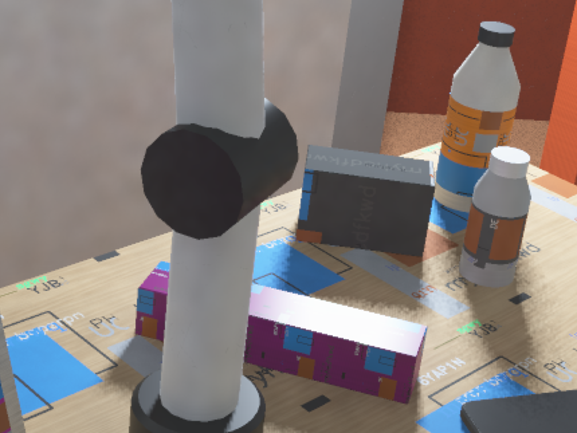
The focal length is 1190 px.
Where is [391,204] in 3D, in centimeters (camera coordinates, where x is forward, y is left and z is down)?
(94.5, -8.2, -1.0)

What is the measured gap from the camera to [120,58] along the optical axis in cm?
109.4

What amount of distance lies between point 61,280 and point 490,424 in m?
0.327

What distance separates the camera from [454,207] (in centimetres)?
104.9

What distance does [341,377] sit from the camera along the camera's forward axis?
31.10 inches

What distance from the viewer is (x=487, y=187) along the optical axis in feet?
2.974

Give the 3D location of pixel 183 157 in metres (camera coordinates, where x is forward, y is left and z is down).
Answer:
(0.609, 0.054, -0.030)

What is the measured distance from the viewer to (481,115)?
100.6cm

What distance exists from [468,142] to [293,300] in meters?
0.285

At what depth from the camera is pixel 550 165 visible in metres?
2.244

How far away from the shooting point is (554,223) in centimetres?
104.8

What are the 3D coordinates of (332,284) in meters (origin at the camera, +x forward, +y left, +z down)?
(0.911, -0.033, 0.052)

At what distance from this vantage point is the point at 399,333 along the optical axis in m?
0.790

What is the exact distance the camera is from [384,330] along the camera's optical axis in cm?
79.1
